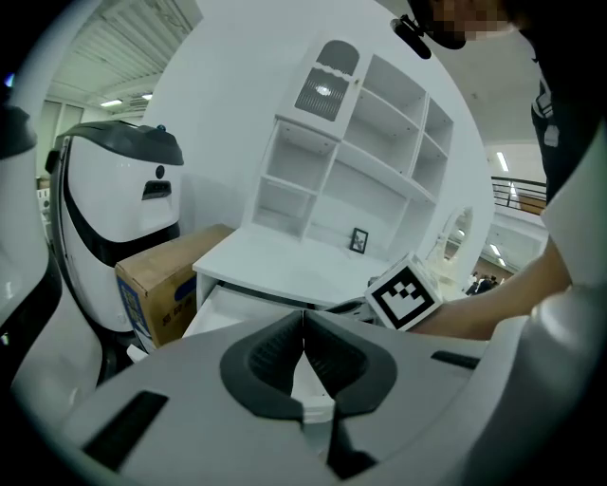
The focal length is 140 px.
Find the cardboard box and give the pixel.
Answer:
(156, 280)

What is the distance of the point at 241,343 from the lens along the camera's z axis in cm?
6.0

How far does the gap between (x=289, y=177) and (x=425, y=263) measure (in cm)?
146.1

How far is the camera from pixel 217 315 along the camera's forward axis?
0.391 metres

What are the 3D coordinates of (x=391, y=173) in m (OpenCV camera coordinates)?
(0.466, -0.366, 0.657)

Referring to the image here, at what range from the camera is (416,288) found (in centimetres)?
12.4

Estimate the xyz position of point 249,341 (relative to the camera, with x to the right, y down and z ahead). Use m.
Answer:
(-0.028, 0.051, 0.062)

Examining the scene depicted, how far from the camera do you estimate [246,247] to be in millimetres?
478

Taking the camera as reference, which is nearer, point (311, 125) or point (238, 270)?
point (238, 270)

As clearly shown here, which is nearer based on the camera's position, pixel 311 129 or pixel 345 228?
pixel 311 129

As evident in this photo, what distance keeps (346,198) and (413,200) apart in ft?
1.800

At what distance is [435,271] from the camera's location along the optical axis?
113.7cm

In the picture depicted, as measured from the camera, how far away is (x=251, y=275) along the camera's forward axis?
0.348 meters

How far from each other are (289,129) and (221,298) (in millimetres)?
752

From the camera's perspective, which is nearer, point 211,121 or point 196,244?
point 196,244

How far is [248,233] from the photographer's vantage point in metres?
0.602

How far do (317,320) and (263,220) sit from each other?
0.812 m

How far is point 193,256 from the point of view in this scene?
1.423 feet
